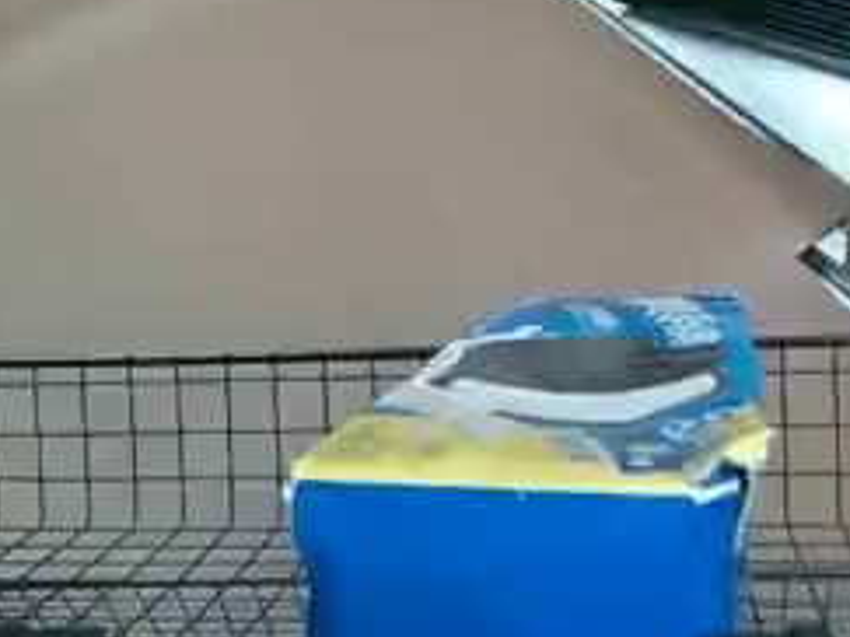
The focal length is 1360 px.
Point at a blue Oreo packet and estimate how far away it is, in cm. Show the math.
Location: (522, 533)
Edges: (309, 596), (736, 596)
Size in the image = 736 − 309 = 427 px
Actual size ≈ 4.6 cm
Distance from the camera = focal length × actual size ÷ size in the image = 1360 × 4.6 ÷ 427 = 14.7 cm
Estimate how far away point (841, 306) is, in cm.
55.9
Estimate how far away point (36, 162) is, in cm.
68.0
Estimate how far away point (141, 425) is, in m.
0.551
